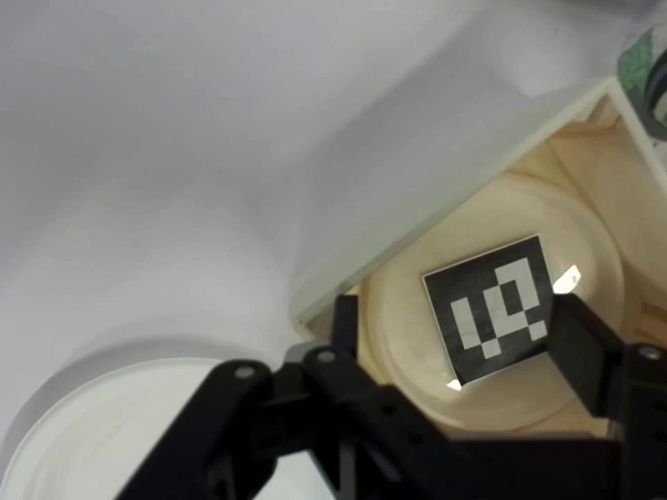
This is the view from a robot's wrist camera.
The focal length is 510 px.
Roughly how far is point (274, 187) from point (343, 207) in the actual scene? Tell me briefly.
The distance of point (274, 187) from point (343, 207) is about 3.1 centimeters.
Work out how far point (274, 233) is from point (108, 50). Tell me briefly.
Point (274, 233) and point (108, 50) are 9.6 centimeters apart.
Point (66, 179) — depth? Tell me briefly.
Looking through the camera, point (66, 179) is about 21.3 centimeters away.
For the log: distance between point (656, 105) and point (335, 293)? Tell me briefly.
From point (656, 105) to point (335, 293) it is 15.0 centimeters.
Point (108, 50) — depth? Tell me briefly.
Point (108, 50) is at a depth of 20.5 centimeters.
